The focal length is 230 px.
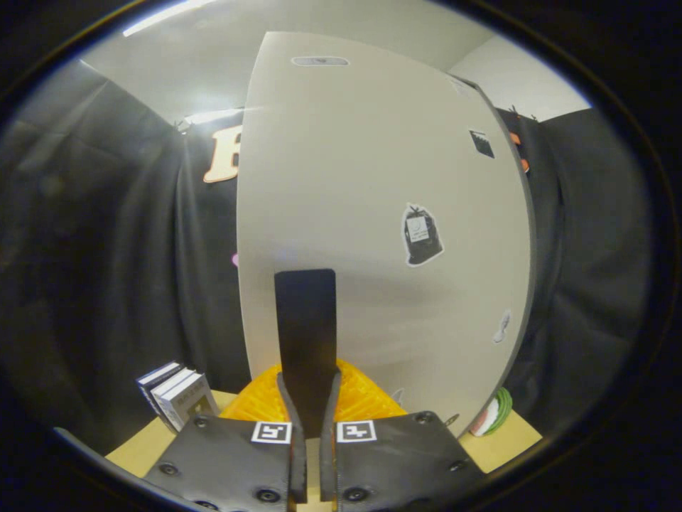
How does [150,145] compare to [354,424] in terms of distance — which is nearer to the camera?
[354,424]

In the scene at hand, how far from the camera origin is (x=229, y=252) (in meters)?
0.76

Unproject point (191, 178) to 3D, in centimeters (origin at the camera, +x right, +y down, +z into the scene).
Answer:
(-59.1, -37.3, 75.1)

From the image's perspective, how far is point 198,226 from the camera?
0.74m

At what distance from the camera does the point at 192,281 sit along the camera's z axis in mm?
726

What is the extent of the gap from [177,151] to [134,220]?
0.42m

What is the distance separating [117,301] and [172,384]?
40.3cm

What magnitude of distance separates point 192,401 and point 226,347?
354 mm

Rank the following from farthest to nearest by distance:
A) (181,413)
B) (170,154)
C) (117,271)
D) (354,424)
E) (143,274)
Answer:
(170,154) → (143,274) → (117,271) → (181,413) → (354,424)

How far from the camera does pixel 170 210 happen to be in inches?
28.14

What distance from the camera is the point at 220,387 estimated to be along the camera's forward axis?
2.222 ft

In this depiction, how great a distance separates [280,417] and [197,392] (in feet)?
1.84

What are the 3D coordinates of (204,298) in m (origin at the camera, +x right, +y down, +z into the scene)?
(-0.489, 0.174, 0.727)

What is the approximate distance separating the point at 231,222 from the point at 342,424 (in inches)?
32.65

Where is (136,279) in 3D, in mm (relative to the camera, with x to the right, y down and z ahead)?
(-689, 82, 559)

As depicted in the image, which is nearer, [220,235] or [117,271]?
[117,271]

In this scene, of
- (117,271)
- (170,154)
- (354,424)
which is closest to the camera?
(354,424)

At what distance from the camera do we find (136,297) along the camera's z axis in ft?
1.81

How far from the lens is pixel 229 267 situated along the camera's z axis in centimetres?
75.2

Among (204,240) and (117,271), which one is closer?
(117,271)

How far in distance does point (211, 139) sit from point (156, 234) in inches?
20.42

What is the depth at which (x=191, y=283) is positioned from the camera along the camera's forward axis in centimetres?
72.5

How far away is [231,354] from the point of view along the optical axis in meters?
0.71
